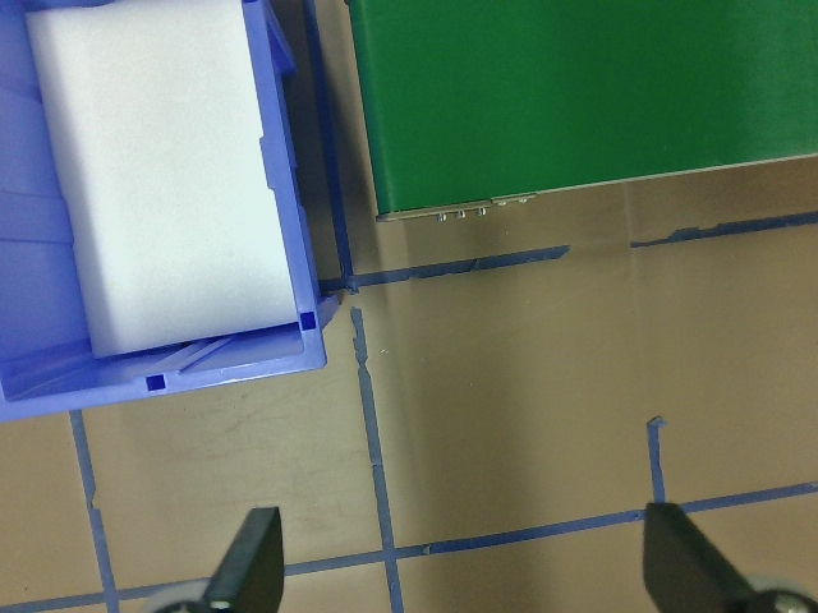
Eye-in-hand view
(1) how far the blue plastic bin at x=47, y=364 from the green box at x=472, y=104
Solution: 13.3 inches.
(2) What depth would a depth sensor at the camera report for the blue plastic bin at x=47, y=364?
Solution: 15.7 inches.
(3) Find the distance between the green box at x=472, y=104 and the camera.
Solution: 16.1 inches.
